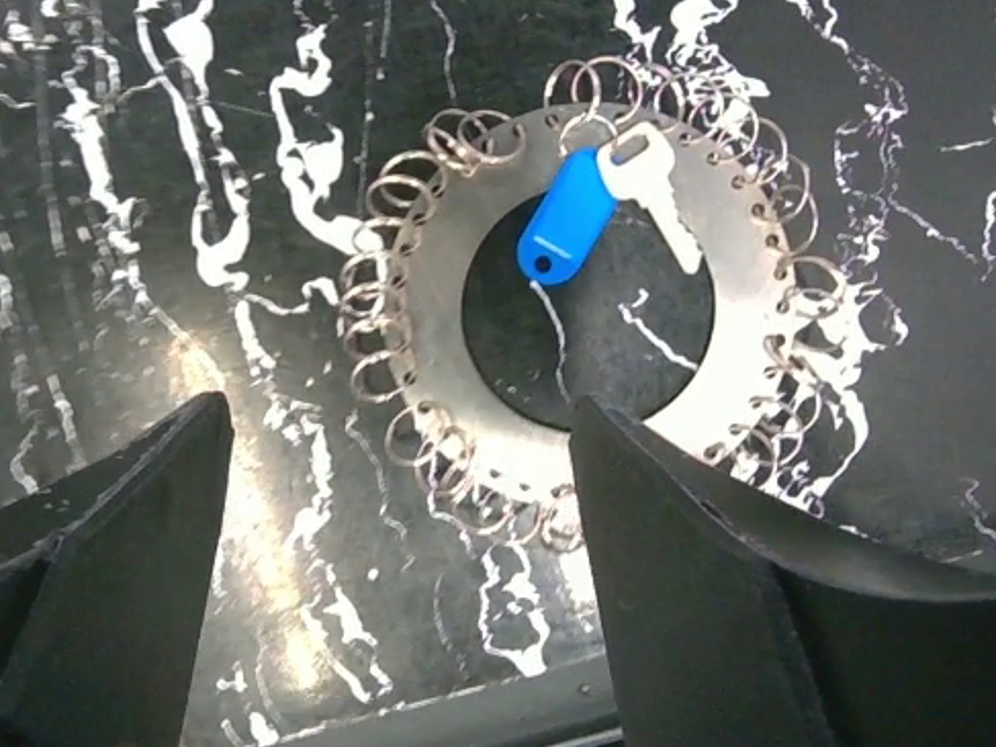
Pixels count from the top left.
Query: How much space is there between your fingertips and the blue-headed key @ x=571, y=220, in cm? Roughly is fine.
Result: 14 centimeters.
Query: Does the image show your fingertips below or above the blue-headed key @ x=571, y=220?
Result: Below.
